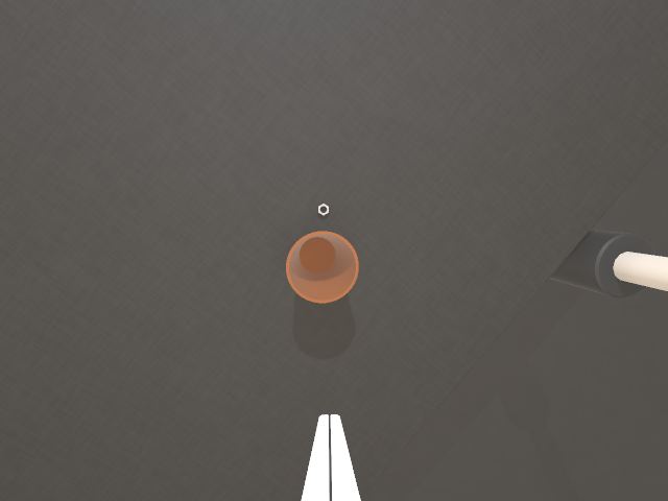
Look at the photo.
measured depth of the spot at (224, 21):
42.1 cm
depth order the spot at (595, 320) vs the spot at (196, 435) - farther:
The spot at (595, 320)
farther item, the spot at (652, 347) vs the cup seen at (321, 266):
The spot at (652, 347)
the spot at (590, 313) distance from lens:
119.6 cm
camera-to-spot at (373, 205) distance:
46.5 cm
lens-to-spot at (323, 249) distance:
46.2 cm
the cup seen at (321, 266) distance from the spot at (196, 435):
27.9 cm
